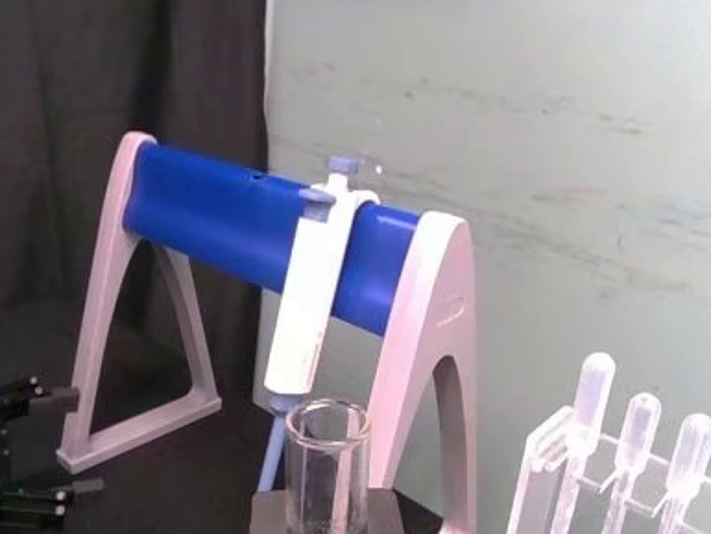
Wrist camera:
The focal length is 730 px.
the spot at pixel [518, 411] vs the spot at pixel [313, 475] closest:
the spot at pixel [313, 475]
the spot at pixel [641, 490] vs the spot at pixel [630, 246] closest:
the spot at pixel [641, 490]
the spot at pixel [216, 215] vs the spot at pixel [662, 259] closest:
the spot at pixel [216, 215]
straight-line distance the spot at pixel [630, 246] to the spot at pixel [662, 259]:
0.03 meters
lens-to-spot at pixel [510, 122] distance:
0.81 meters
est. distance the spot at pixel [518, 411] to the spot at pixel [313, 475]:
0.80 meters
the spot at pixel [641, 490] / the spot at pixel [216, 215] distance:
0.30 meters
